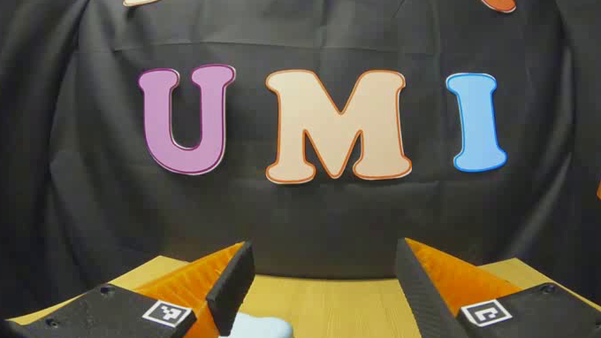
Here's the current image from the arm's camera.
### I want to know how far the spot at pixel (311, 34) is from the camera. Report lengths in m.
0.618

### I want to know how far the wooden table located at (362, 320) is from the camera. Report lengths in m.
0.503

### I want to know how far the spot at pixel (84, 155) is from the camera. Report lengths in m.
0.717

### I want to know how far the spot at pixel (176, 114) is from the camera. Report lengths in m.
0.659

### I want to know how far the spot at pixel (392, 69) is from the camera. Report lengths in m.
0.615

### I want to know how far the spot at pixel (186, 222) is from the camera. Report lengths in m.
0.715

